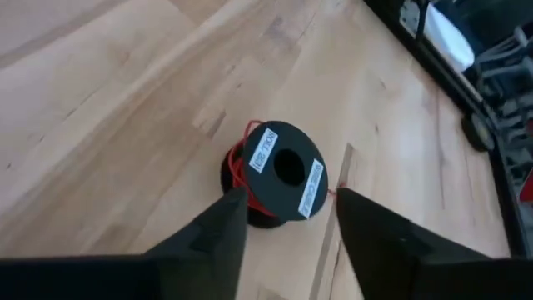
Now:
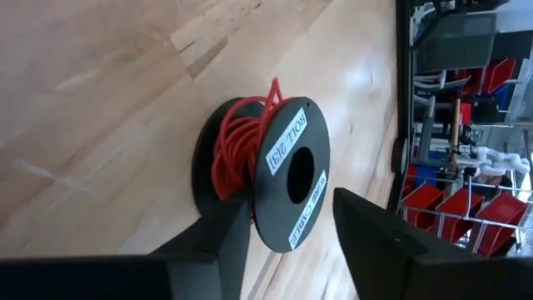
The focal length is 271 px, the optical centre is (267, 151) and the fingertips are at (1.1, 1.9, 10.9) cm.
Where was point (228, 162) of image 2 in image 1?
[234, 173]
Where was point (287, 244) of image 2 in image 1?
[299, 214]
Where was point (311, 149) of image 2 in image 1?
[291, 149]
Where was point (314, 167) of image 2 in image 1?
[301, 159]
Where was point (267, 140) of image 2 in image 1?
[247, 154]
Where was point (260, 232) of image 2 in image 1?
[265, 208]
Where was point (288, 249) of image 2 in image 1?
[302, 217]
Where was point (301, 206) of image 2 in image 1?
[301, 187]
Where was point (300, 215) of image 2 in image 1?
[303, 193]
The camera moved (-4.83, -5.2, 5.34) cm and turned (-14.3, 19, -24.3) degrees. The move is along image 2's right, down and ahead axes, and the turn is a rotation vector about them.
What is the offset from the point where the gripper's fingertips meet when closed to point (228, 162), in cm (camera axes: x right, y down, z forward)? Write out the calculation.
In image 1: (234, 173)
Lens distortion: small
Without the rotation = (234, 173) rotated by (14.3, -19, 24.3) degrees = (144, 67)
Parallax in y = 67 - 162 = -95 px
Pixels from centre = 67 - 151 = -84 px
Depth = (focal length · move down - pixels from centre · move ahead) / parallax = (271 · (-5.2) - (-84) · 5.34) / (-95) = (-1409.2 - (-448.56)) / (-95) = -960.64 / (-95) = 10.1 cm
Right of the camera = (x - centre x) · depth / focal length = (228 - 267) · 10.1 / 271 = -1.5 cm
Down from the camera = (y - centre y) · depth / focal length = (162 - 151) · 10.1 / 271 = 0.4 cm
From the fingertips = (right, down, depth) - fingertips = (-1.5, 0.4, 10.1) - (1.1, 1.9, 10.9) = (-2.6, -1.5, -0.8) cm
Would the fingertips close on that exact spot? maybe
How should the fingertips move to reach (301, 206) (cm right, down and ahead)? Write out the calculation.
In image 1: (301, 187)
Lens distortion: small
Without the rotation = (301, 187) rotated by (14.3, -19, 24.3) degrees = (209, 112)
Parallax in y = 112 - 206 = -94 px
Pixels from centre = 112 - 151 = -39 px
Depth = (focal length · move down - pixels from centre · move ahead) / parallax = (271 · (-5.2) - (-39) · 5.34) / (-94) = (-1409.2 - (-208.26)) / (-94) = -1200.94 / (-94) = 12.8 cm
Right of the camera = (x - centre x) · depth / focal length = (301 - 267) · 12.8 / 271 = 1.6 cm
Down from the camera = (y - centre y) · depth / focal length = (206 - 151) · 12.8 / 271 = 2.6 cm
From the fingertips = (right, down, depth) - fingertips = (1.6, 2.6, 12.8) - (1.1, 1.9, 10.9) = (0.5, 0.7, 1.9) cm
Would the fingertips close on that exact spot? no
